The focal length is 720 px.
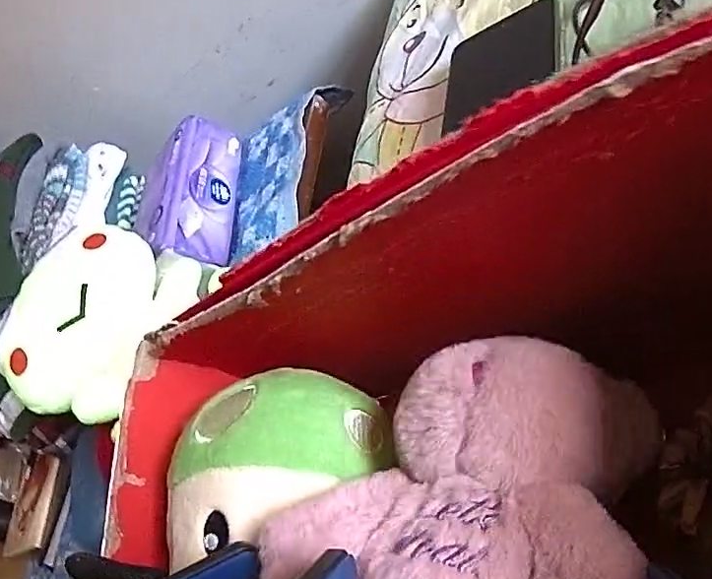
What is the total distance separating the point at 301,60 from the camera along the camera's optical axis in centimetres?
69.1

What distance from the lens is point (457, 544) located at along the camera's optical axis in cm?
15.6

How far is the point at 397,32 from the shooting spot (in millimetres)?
501

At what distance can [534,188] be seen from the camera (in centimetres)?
15.1

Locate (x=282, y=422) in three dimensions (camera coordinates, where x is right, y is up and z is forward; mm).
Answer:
(-21, -37, 203)

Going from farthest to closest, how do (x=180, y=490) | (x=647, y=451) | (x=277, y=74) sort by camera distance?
(x=277, y=74) > (x=180, y=490) > (x=647, y=451)

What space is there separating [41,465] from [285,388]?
2.301 feet

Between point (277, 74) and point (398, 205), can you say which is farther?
point (277, 74)

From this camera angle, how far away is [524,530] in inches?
6.17

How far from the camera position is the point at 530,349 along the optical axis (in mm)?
178

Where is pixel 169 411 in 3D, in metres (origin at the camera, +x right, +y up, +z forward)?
(-0.066, -0.040, 0.250)

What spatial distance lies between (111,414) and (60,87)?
46.5 centimetres

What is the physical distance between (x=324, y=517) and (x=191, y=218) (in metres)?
0.440

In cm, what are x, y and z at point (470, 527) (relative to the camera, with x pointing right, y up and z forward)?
(2.5, -5.4, 15.9)

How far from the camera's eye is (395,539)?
165 millimetres

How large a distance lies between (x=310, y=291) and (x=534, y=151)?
81mm

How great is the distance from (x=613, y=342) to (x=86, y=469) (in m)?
0.537

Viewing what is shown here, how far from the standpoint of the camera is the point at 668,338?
0.629ft

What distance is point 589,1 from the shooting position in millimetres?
345

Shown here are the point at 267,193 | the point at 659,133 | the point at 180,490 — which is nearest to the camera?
the point at 659,133

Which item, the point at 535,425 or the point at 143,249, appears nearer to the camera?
the point at 535,425

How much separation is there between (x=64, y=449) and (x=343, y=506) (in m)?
0.600

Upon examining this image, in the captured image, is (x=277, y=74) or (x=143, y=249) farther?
(x=277, y=74)
